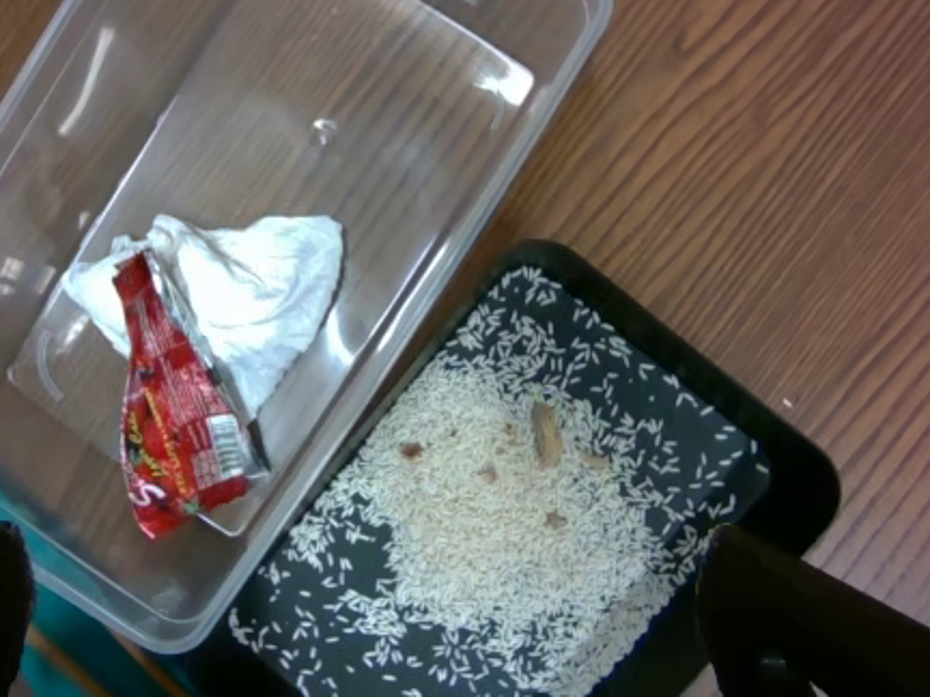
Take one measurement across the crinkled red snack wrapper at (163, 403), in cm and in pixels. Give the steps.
True size: about 12.3 cm
Edges: (115, 280), (205, 511)
Size in the image = sqrt((205 - 115)^2 + (511 - 280)^2) = 248 px
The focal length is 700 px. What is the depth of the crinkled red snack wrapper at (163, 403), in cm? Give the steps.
Distance = focal length * true size / size in the image = 700 * 12.3 / 248 = 34.7 cm
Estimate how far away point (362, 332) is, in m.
0.364
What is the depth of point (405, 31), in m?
0.362
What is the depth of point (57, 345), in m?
0.378
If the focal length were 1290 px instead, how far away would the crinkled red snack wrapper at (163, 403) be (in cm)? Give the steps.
Distance = focal length * true size / size in the image = 1290 * 12.3 / 248 = 64.0 cm
